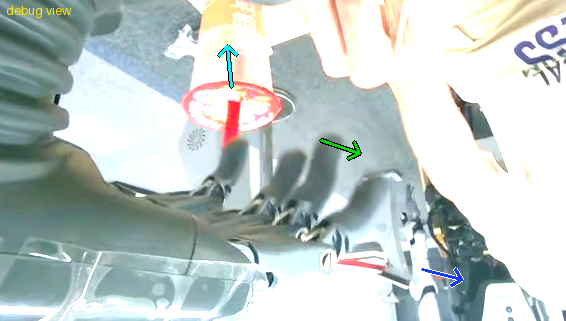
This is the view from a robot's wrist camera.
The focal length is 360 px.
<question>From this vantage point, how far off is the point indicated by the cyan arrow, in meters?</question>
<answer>0.342 metres</answer>
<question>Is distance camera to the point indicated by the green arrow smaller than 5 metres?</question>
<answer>Yes</answer>
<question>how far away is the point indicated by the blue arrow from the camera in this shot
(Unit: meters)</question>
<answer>1.632 metres</answer>
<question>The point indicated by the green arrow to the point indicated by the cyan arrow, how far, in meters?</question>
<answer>2.779 metres</answer>
